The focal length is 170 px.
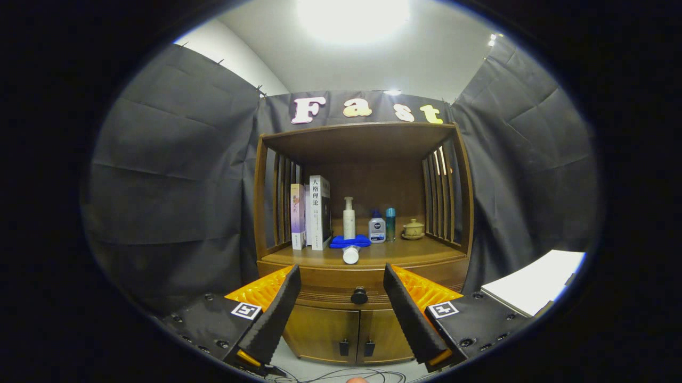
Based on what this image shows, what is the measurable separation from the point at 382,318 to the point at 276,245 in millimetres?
380

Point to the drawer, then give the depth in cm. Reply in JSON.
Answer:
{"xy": [341, 279], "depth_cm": 35.5}

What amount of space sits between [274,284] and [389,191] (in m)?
0.649

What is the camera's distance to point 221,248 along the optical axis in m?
0.704

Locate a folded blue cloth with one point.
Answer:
(350, 242)

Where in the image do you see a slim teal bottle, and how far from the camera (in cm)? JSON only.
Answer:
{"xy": [391, 223], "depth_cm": 59.5}

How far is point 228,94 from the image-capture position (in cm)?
81.1

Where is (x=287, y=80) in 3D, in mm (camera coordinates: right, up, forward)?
(-879, 2042, 1926)

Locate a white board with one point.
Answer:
[535, 282]

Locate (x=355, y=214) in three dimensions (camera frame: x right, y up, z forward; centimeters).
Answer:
(4.0, -7.2, 70.9)

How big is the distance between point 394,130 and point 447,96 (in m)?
2.145

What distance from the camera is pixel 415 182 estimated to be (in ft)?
2.273

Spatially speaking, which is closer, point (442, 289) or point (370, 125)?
point (442, 289)

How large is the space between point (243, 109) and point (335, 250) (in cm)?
130.0

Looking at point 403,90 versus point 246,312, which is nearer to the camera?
point 246,312

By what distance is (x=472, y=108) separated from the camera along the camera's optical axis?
105.7cm

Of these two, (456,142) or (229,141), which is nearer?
(456,142)

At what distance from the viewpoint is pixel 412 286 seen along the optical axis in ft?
0.340

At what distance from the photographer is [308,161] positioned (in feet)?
2.249

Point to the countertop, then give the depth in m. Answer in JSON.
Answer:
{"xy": [415, 254], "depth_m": 0.416}

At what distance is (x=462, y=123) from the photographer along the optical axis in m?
1.240

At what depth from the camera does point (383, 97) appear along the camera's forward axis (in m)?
1.354

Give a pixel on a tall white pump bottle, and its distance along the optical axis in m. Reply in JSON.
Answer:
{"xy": [349, 218], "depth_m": 0.605}
